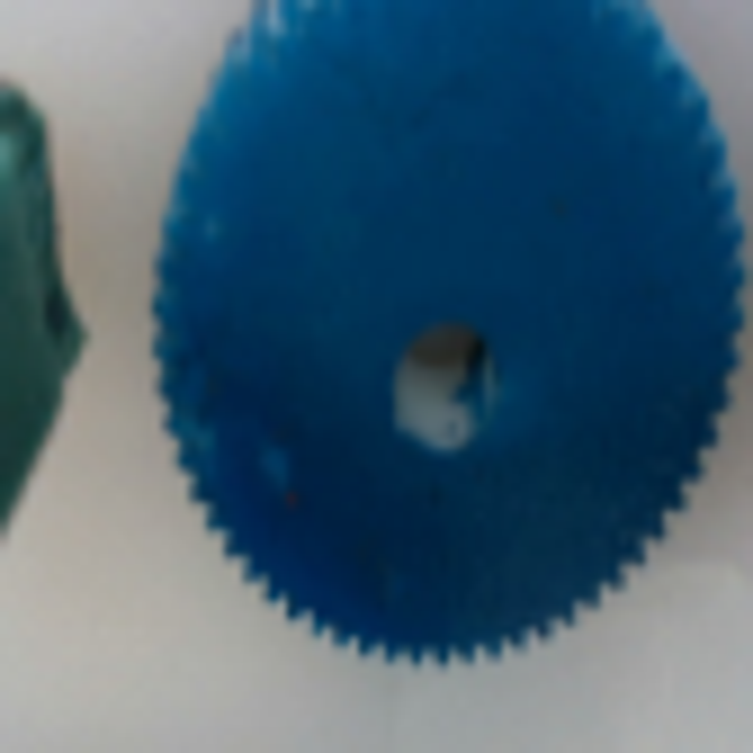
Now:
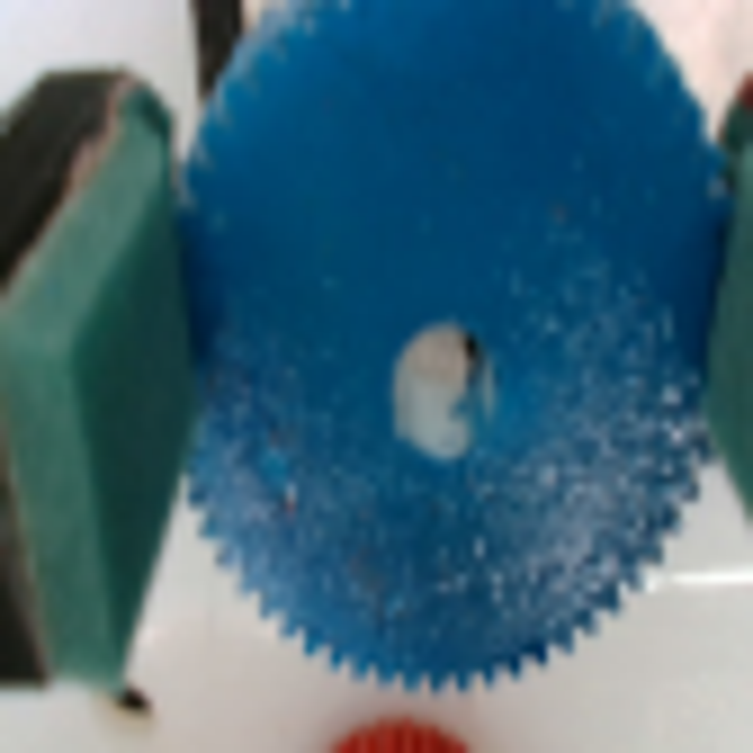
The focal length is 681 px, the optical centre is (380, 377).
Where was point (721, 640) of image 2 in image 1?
out of view
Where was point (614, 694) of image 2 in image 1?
out of view
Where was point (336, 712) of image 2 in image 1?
out of view
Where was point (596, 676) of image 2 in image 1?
out of view
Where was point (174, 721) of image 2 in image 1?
out of view
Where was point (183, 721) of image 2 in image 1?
out of view
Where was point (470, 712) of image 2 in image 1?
out of view
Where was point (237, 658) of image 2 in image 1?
out of view
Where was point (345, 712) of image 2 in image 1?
out of view
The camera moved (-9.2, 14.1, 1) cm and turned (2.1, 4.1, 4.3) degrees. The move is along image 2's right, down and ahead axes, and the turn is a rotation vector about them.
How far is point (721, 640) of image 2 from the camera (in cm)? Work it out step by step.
In image 1: out of view, so can't triangulate
Depth by eye ~ 41.1 cm
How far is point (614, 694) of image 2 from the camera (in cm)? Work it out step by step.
In image 1: out of view, so can't triangulate
Depth by eye ~ 41.8 cm
